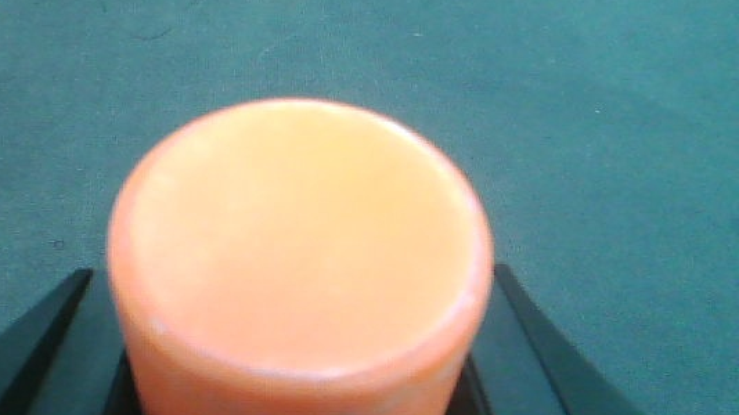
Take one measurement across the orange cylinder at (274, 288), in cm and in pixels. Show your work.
Real size ≈ 4.4 cm
Opposite edges: (111, 288), (490, 288)
Size in the image = 490 - 111 = 379 px
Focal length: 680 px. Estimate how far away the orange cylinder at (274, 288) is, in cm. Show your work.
Distance = focal length * real size / size in the image = 680 * 4.4 / 379 = 7.9 cm
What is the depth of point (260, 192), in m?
0.090
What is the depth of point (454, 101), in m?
0.587
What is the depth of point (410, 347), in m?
0.073
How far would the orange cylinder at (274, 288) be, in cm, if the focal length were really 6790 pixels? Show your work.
Distance = focal length * real size / size in the image = 6790 * 4.4 / 379 = 78.8 cm
